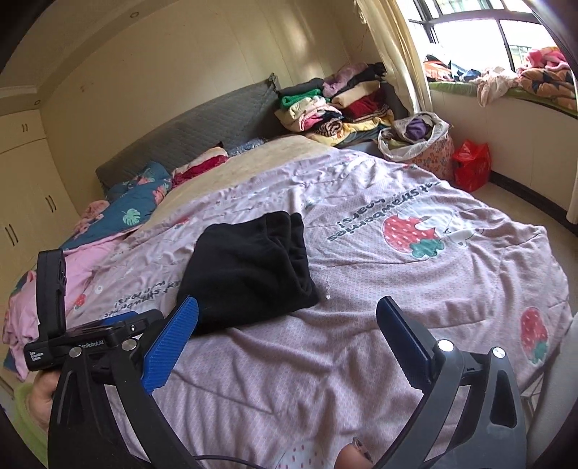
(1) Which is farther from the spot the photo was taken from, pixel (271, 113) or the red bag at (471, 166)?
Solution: Pixel (271, 113), I'd say.
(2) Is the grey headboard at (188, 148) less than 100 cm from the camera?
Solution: No
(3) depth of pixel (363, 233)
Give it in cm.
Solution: About 34.8 cm from the camera.
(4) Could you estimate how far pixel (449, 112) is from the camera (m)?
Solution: It's 1.099 m away.
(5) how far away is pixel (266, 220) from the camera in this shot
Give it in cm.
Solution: Looks like 40.2 cm.
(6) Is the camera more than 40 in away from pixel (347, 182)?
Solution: No
